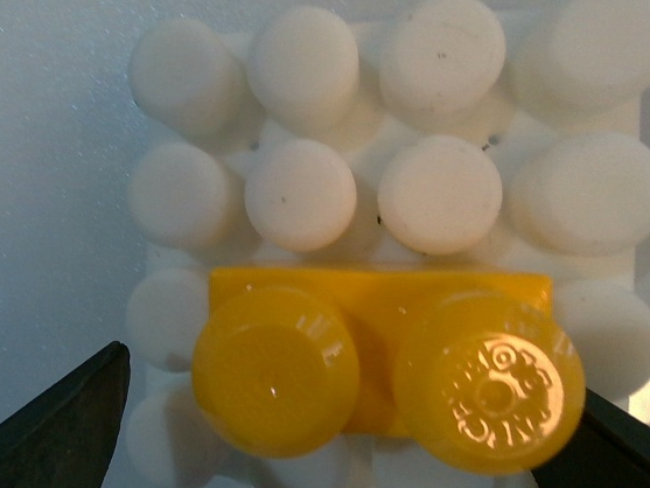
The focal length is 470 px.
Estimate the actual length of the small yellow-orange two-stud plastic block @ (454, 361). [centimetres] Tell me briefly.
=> Roughly 5.8 cm.
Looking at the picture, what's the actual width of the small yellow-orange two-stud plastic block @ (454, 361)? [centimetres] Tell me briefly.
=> Something like 3.0 cm.
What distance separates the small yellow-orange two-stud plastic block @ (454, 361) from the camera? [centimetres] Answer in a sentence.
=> It's roughly 6.5 cm from the lens.
